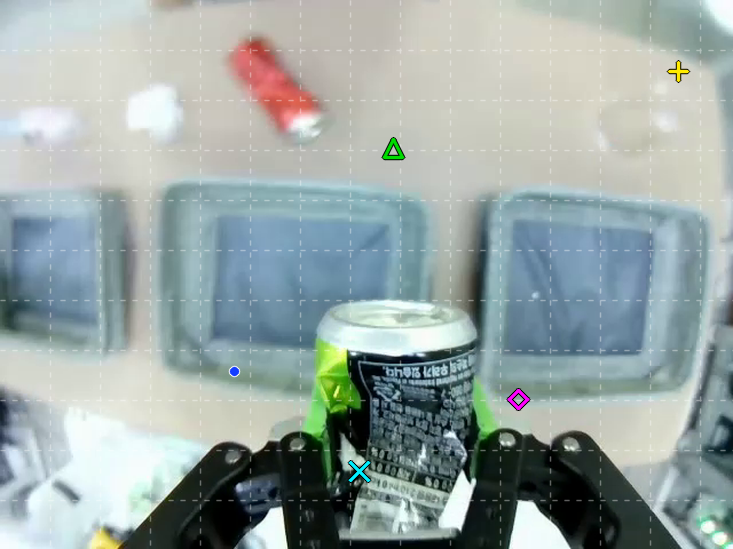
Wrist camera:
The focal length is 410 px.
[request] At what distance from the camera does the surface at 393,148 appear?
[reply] 459 mm
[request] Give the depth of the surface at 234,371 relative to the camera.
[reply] 485 mm
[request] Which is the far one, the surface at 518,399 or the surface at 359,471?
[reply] the surface at 518,399
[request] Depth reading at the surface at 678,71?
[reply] 417 mm
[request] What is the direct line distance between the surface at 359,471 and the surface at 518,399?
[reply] 331 mm
